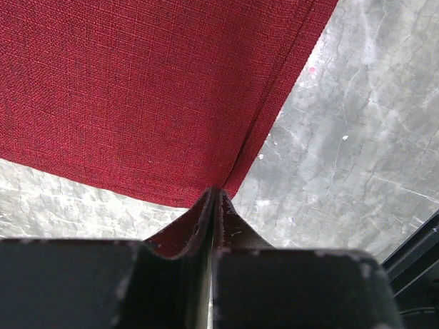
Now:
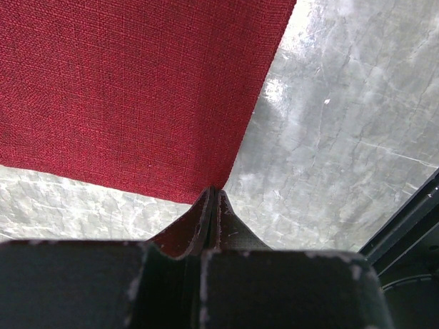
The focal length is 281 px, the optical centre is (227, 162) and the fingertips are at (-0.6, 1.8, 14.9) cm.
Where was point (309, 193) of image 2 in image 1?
[320, 221]
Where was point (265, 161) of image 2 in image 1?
[282, 189]
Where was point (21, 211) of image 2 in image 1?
[37, 223]
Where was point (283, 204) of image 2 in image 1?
[295, 230]
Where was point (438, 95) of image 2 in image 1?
out of view
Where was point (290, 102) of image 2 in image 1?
[311, 136]
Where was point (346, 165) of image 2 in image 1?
[358, 197]
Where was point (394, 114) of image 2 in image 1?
[406, 153]
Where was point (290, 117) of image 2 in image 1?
[310, 150]
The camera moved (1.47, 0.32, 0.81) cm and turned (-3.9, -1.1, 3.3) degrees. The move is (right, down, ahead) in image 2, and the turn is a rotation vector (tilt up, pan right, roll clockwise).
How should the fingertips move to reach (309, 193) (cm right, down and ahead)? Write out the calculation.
Match in image 1: (320, 221)
Lens distortion: small
Without the rotation = (320, 221) rotated by (3.9, 1.1, -3.3) degrees = (328, 196)
Parallax in x = 328 - 309 = 19 px
Pixels from centre = 328 - 227 = 101 px
Depth = (focal length · move right - pixels from centre · move ahead) / parallax = (281 · 1.47 - 101 · 0.81) / 19 = (413.07 - 81.81) / 19 = 331.26 / 19 = 17.4 cm
Right of the camera = (x - centre x) · depth / focal length = (309 - 227) · 17.4 / 281 = 5.1 cm
Down from the camera = (y - centre y) · depth / focal length = (193 - 162) · 17.4 / 281 = 1.9 cm
From the fingertips = (right, down, depth) - fingertips = (5.1, 1.9, 17.4) - (-0.6, 1.8, 14.9) = (5.7, 0.1, 2.5) cm
Between the fingers? no
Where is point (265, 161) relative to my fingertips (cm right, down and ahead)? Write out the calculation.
Match in image 1: (282, 189)
Lens distortion: small
Without the rotation = (282, 189) rotated by (3.9, 1.1, -3.3) degrees = (288, 167)
Parallax in x = 288 - 265 = 23 px
Pixels from centre = 288 - 227 = 61 px
Depth = (focal length · move right - pixels from centre · move ahead) / parallax = (281 · 1.47 - 61 · 0.81) / 23 = (413.07 - 49.41) / 23 = 363.66 / 23 = 15.8 cm
Right of the camera = (x - centre x) · depth / focal length = (265 - 227) · 15.8 / 281 = 2.1 cm
Down from the camera = (y - centre y) · depth / focal length = (161 - 162) · 15.8 / 281 = -0.1 cm
From the fingertips = (right, down, depth) - fingertips = (2.1, -0.1, 15.8) - (-0.6, 1.8, 14.9) = (2.7, -1.9, 0.9) cm
Between the fingers? no
